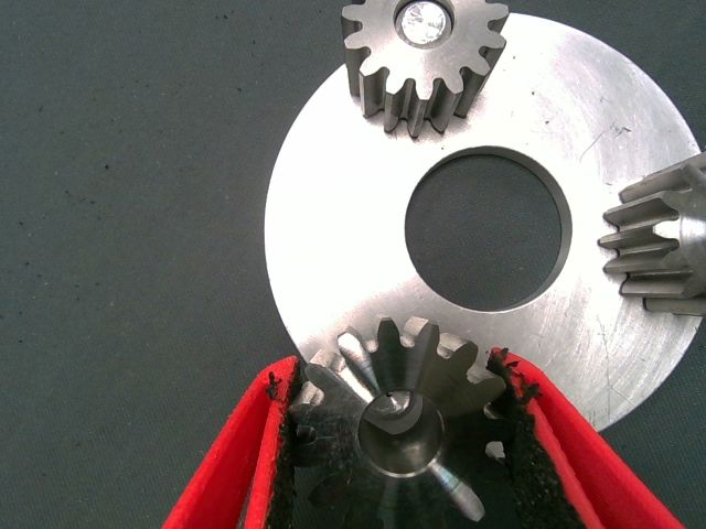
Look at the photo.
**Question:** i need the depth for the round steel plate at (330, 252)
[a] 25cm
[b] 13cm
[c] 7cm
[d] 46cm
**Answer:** b

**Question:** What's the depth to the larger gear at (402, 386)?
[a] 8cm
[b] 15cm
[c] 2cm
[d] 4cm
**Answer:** a

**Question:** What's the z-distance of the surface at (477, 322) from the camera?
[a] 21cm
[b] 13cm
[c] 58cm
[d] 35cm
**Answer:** b

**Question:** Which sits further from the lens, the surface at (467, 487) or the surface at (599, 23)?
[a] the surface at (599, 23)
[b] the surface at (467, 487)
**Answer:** a

